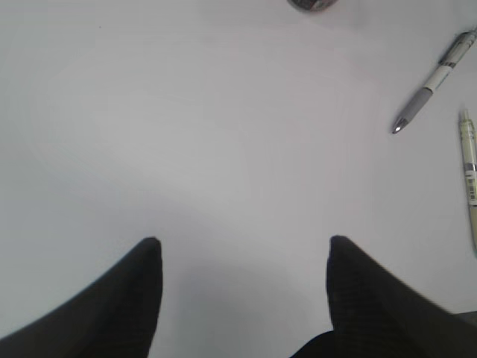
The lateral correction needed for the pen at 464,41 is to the right.
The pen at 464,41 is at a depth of 14 inches.
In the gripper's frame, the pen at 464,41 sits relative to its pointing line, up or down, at 2 inches up.
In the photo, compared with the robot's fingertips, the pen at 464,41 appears higher.
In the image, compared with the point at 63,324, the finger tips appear higher.
